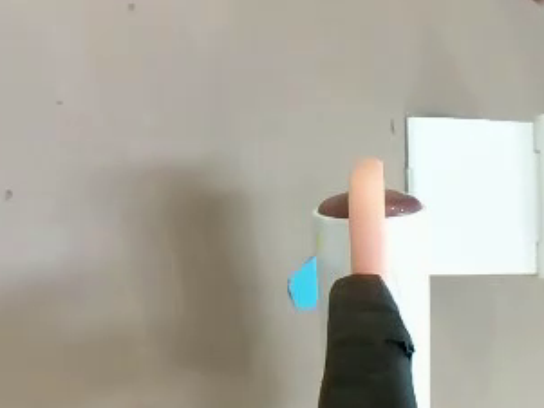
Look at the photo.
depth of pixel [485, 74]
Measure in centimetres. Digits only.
51.6
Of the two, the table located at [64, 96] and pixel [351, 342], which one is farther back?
table located at [64, 96]
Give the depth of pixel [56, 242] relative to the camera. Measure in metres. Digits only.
0.241
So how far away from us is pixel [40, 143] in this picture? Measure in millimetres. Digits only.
238
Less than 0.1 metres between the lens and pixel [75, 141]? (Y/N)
N
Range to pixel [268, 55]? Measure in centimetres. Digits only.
33.1
